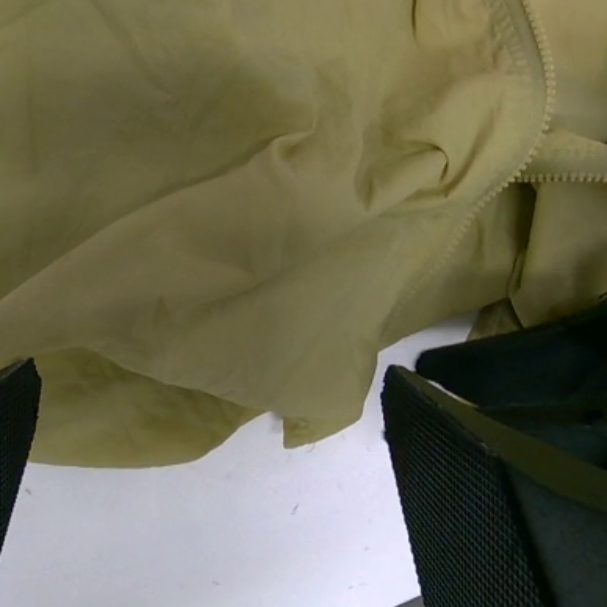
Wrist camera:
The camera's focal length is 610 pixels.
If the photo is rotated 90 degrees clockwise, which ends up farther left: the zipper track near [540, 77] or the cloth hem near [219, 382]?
The cloth hem.

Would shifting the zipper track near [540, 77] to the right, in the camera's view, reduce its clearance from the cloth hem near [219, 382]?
No.

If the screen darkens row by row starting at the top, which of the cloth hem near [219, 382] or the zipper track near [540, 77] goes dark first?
The zipper track.

